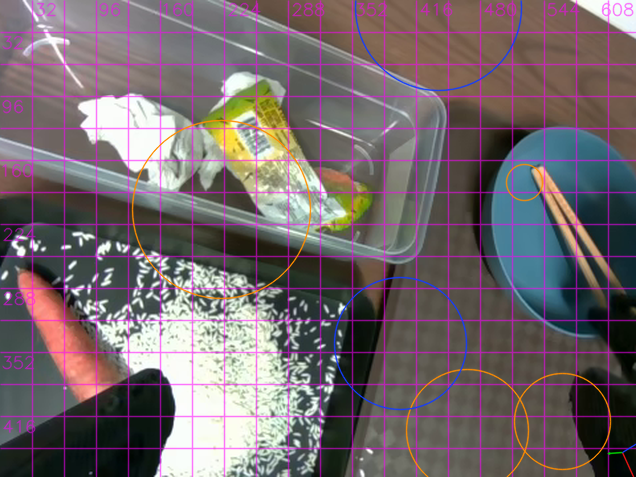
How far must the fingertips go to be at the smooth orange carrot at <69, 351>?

about 274 mm

